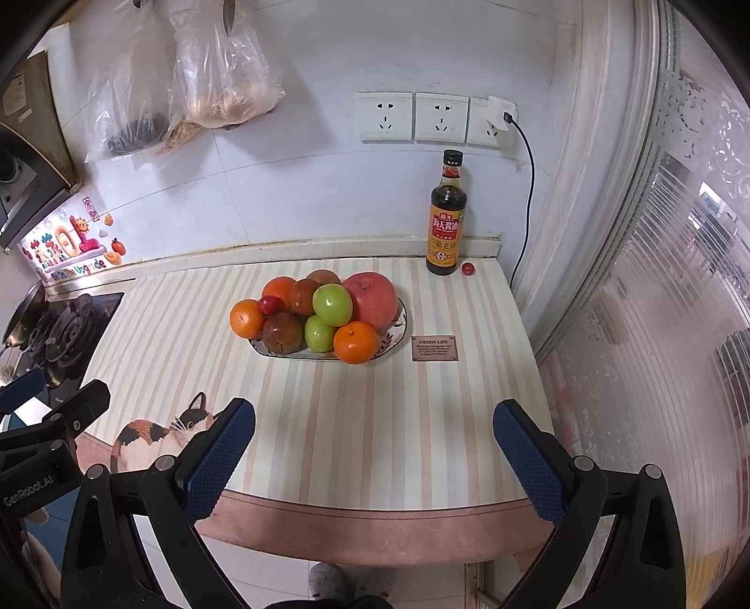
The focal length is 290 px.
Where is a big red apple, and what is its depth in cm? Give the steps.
Position in the image: (372, 300)
Edge pixels: (363, 272), (384, 331)
Span in pixels = sqrt((384 - 363)^2 + (331 - 272)^2) = 63 px
Real span ≈ 9.7 cm
Depth = focal length * real span / span in pixels = 290 * 9.7 / 63 = 44.7 cm
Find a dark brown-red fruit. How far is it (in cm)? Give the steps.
Position in the image: (282, 332)
Edge pixels: (262, 332), (303, 332)
Span in pixels = 303 - 262 = 41 px
Real span ≈ 6.3 cm
Depth = focal length * real span / span in pixels = 290 * 6.3 / 41 = 44.6 cm
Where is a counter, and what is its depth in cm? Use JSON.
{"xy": [356, 421], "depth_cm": 39.3}
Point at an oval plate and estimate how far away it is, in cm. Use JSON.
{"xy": [401, 328], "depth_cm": 46.3}
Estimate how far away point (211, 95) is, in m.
0.25
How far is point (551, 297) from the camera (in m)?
0.50
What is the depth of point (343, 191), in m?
0.51
